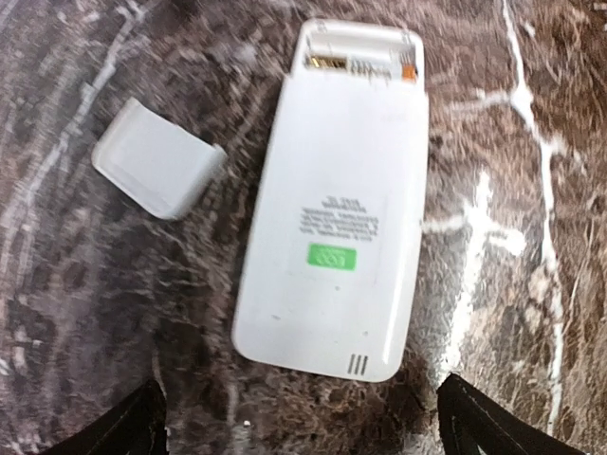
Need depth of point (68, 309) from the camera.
Approximately 0.126 m.
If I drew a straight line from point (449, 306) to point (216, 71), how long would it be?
Roughly 0.142 m.
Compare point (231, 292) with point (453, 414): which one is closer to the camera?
Going with point (453, 414).
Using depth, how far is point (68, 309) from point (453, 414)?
Around 0.165 m.
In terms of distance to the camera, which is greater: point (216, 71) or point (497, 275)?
Point (216, 71) is more distant.
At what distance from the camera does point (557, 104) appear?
Depth: 0.116 m.
